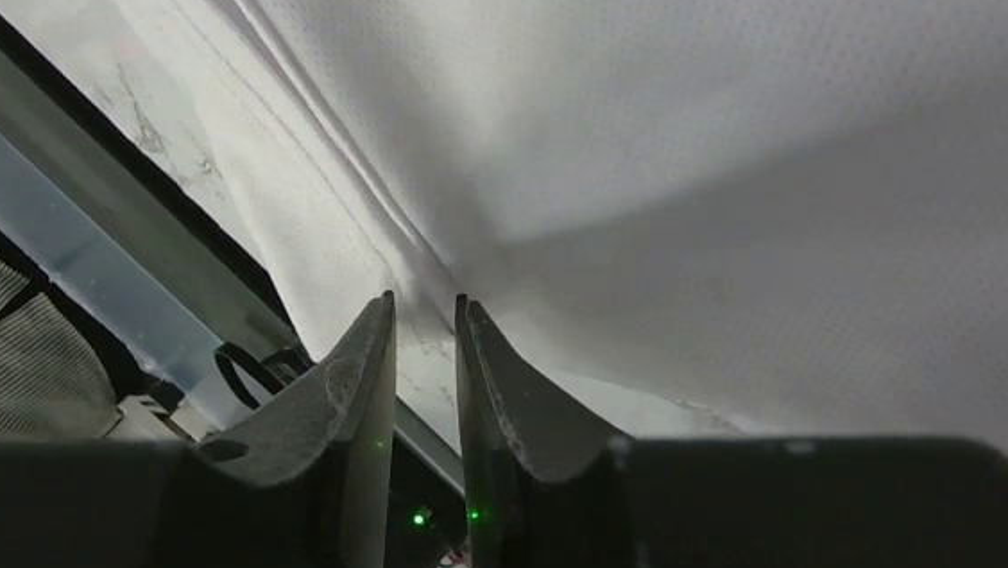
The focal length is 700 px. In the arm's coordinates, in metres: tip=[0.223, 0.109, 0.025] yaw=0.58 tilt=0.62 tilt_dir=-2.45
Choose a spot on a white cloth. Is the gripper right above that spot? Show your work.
White cloth: pixel (636, 68)
Spot straight below the gripper: (445, 291)
Error right in the image ≈ 0.025 m
Error up in the image ≈ 0.069 m
Image right, in the arm's axes = (cos(yaw), sin(yaw)) = (cos(0.58), sin(0.58)) = (0.836, 0.548)
Image up, in the arm's axes = (-sin(yaw), cos(yaw)) = (-0.548, 0.836)
Move = error right × image right + error up × image up = 0.025 × (0.836, 0.548) + 0.069 × (-0.548, 0.836) = (-0.017, 0.071) m
New position = tip + move = (0.223, 0.109) + (-0.017, 0.071) = (0.206, 0.180) m
Distance to move = √((-0.017)² + 0.071²) = 0.073 m
Lined up (within 0.02 m)? 0.073 ≥ 0.02, so no
